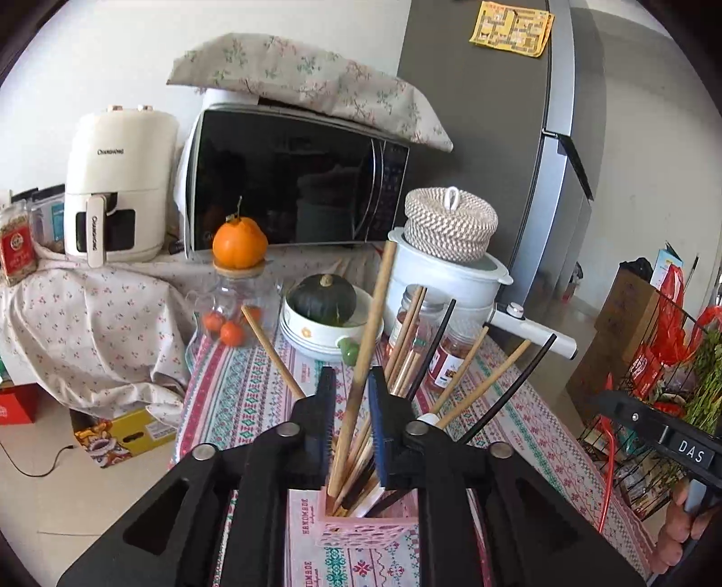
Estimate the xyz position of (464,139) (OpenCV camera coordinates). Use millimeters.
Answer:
(309, -458, 623)

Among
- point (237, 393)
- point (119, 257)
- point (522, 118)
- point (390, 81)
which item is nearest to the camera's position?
point (237, 393)

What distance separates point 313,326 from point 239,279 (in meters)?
0.13

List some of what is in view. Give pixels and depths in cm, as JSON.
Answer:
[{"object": "thick tan wooden chopstick", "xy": [366, 352], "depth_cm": 13.2}, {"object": "grey refrigerator", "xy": [488, 136], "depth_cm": 56.6}, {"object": "pink perforated plastic holder", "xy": [366, 528], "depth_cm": 15.7}, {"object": "black-fronted microwave", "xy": [289, 181], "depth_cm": 46.6}]

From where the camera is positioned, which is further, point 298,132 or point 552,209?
point 552,209

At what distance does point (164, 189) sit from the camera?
41.2cm

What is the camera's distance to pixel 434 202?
43.2 cm

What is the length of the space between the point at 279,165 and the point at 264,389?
0.37 m

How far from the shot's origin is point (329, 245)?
2.069ft

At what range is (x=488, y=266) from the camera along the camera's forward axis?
0.45m

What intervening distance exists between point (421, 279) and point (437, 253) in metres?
0.05

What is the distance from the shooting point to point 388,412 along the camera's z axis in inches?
3.35

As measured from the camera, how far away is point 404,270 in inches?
17.86

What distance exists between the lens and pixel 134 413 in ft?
1.35

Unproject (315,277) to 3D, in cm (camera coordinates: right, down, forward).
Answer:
(-6.1, -4.5, 44.7)

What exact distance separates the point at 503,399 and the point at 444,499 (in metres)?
0.13

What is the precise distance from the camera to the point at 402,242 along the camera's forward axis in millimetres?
459

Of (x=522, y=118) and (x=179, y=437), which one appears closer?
(x=179, y=437)
